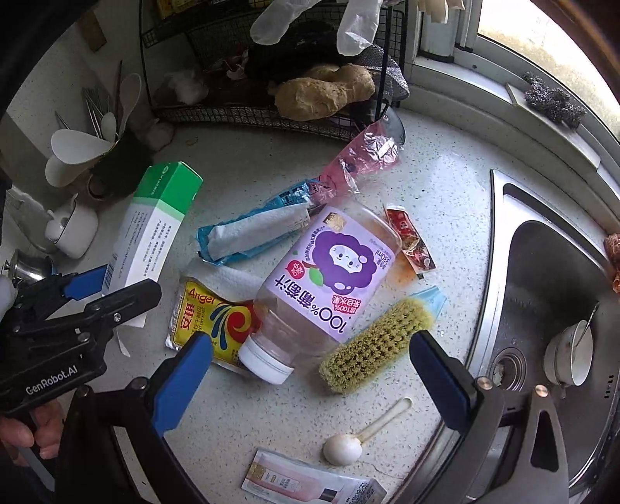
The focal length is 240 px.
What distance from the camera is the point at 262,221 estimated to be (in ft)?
0.625

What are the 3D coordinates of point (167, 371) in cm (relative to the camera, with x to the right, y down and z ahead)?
(-5.5, 4.1, 7.2)

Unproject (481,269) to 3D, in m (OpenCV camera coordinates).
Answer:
(0.163, 0.005, 0.187)

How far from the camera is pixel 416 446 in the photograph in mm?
139

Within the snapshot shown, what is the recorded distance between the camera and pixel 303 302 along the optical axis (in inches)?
5.52

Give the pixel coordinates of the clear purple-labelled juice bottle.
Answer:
(325,279)

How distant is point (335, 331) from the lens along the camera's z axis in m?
0.141

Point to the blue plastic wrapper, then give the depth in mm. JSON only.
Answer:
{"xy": [252, 232], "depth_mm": 194}

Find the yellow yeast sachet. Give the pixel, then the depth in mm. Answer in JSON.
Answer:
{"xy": [213, 321], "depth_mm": 188}

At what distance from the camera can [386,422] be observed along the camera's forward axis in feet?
0.492

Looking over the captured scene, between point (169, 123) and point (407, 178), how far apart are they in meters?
0.385

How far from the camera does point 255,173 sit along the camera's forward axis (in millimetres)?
257

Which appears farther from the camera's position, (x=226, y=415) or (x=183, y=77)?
(x=183, y=77)

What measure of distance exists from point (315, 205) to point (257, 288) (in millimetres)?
83

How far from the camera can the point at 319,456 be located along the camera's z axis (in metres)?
0.147

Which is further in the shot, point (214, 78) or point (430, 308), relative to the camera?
point (214, 78)

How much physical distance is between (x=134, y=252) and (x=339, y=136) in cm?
22.4

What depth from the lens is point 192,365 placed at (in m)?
0.085

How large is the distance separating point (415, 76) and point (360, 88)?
0.153m
